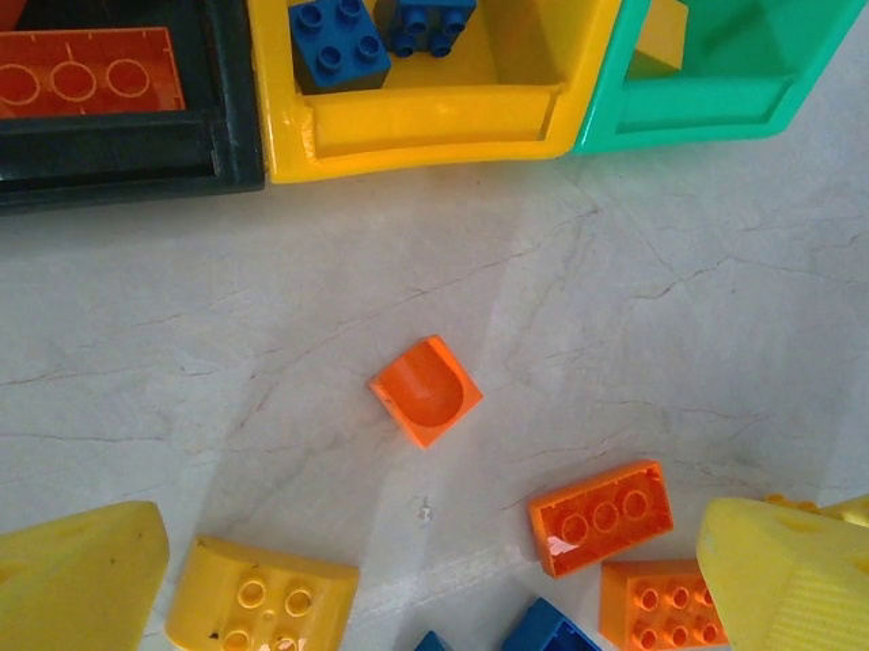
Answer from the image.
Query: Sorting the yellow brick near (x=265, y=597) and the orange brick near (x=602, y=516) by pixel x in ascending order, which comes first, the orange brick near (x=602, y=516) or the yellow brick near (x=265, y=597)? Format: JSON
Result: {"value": "the yellow brick"}
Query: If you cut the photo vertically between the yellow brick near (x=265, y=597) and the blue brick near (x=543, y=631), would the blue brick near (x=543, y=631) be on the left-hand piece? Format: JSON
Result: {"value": "no"}
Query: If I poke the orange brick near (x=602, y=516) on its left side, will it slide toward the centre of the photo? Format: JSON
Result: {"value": "no"}
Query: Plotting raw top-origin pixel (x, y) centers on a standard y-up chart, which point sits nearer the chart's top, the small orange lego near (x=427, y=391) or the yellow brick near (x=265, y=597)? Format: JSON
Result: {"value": "the yellow brick"}
